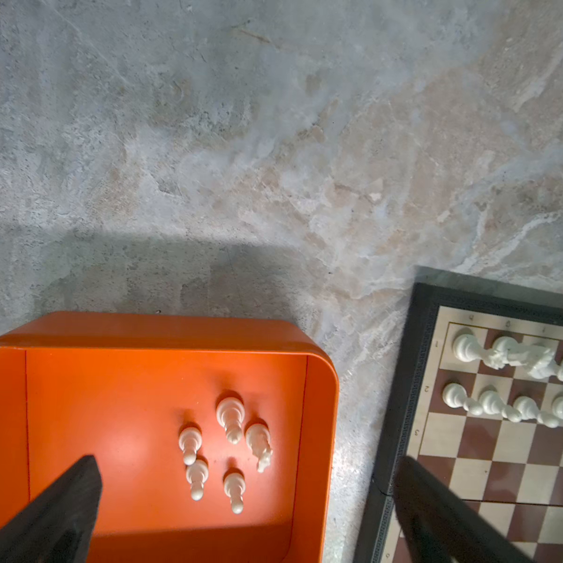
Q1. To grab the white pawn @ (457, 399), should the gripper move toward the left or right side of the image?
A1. Right

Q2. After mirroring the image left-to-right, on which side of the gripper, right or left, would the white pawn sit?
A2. Left

